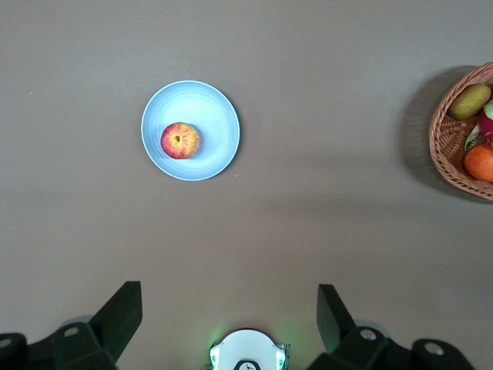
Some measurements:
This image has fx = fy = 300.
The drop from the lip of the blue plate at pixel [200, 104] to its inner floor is 0.021 m.
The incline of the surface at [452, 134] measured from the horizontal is 5°.
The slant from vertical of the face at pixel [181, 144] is 83°.
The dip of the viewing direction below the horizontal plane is 76°.
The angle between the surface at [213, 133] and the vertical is 87°.
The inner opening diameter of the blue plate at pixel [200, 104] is 0.186 m.
